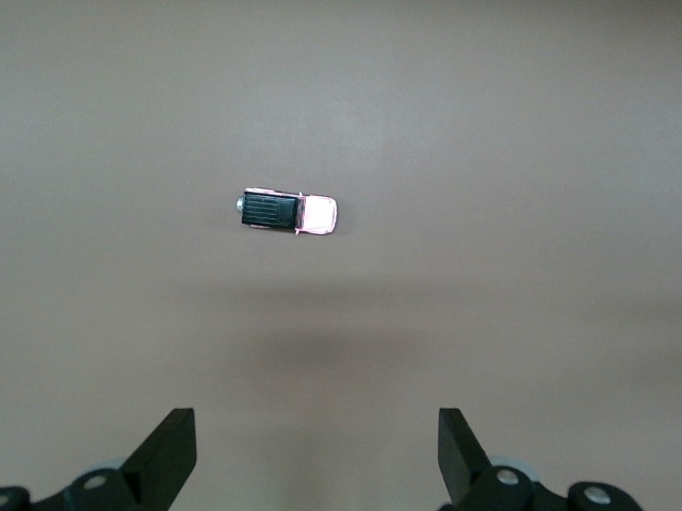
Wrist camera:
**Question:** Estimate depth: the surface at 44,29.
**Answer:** 54.1 centimetres

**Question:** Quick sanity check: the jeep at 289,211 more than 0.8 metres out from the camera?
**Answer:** nope

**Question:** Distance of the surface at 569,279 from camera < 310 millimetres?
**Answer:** nope

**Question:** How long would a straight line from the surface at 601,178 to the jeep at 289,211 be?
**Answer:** 43.9 centimetres

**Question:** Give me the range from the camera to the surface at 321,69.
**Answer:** 55.2 centimetres

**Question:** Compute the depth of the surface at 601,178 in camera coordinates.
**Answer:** 57.7 centimetres

